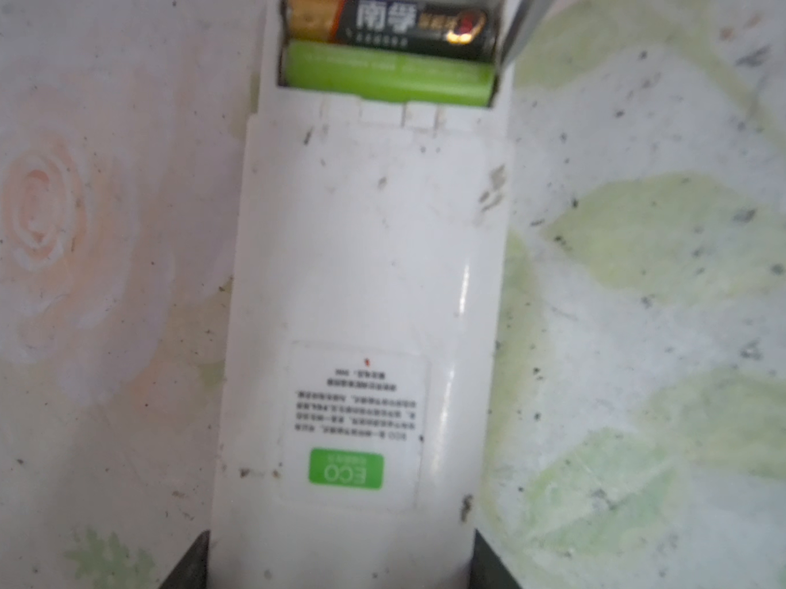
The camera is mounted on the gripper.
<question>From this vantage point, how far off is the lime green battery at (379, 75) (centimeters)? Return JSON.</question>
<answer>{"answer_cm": 7.8}</answer>
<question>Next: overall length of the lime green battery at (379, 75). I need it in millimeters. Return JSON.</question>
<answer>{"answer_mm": 42}</answer>
